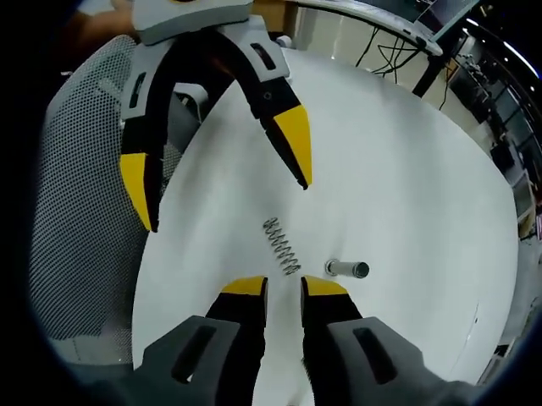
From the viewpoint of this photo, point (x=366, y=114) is 9.1 inches away.
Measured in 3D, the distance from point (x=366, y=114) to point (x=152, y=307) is 15.0 inches.
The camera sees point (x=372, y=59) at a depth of 54.6 inches.
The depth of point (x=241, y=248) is 6.3 inches.
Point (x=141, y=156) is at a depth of 3.0 inches.
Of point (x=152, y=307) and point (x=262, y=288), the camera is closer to point (x=262, y=288).
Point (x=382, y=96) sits 10.1 inches from the camera.
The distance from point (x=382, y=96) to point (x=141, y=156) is 14.5 inches.
